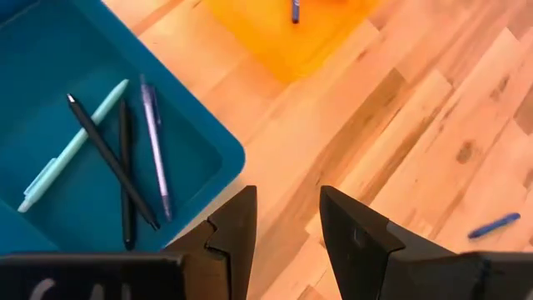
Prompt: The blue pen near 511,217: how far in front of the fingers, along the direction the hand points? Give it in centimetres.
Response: 22.1

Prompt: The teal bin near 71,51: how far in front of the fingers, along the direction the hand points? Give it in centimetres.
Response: 17.8

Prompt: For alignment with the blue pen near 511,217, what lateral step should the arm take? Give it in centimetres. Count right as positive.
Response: 32.6

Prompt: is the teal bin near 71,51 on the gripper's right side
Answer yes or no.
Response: No

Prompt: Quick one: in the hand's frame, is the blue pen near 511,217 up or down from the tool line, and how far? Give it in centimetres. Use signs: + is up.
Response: -15.4

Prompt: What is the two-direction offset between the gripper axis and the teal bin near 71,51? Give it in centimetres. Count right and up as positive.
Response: (-20.1, 5.9)

